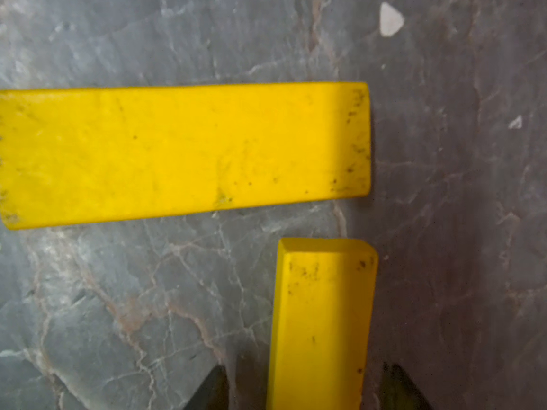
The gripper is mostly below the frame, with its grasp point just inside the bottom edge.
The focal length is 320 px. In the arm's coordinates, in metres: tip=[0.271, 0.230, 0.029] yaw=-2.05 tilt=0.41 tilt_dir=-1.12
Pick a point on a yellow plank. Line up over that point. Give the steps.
Yellow plank: pixel (319, 343)
Going straight down, the gripper lands at: (303, 386)
Offset right in the image: about 0.002 m
Offset up in the image: about 0.017 m
Image right, in the arm's axes = (cos(yaw), sin(yaw)) = (cos(-2.05), sin(-2.05)) = (-0.461, -0.887)
Image up, in the arm's axes = (-sin(yaw), cos(yaw)) = (0.887, -0.461)
Move = offset right * image right + offset up * image up = 0.002 * (-0.461, -0.887) + 0.017 * (0.887, -0.461) = (0.014, -0.010) m
Goal = tip + move = (0.271, 0.230) + (0.014, -0.010) = (0.285, 0.220) m
Length of the move = sqrt(0.014^2 + (-0.010)^2) = 0.017 m
Lined up already (within 0.02 m)? 0.017 < 0.02, so yes
